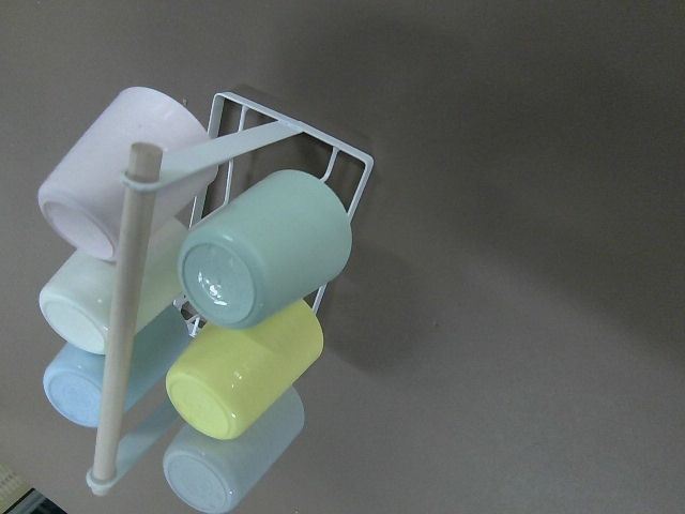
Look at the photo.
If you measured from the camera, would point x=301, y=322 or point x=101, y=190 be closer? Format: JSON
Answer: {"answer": "point x=101, y=190"}
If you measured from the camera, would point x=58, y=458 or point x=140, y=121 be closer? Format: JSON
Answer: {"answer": "point x=140, y=121"}
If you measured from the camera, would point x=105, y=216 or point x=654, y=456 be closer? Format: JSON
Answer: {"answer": "point x=105, y=216"}
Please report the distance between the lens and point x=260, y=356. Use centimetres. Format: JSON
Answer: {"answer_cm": 29.4}
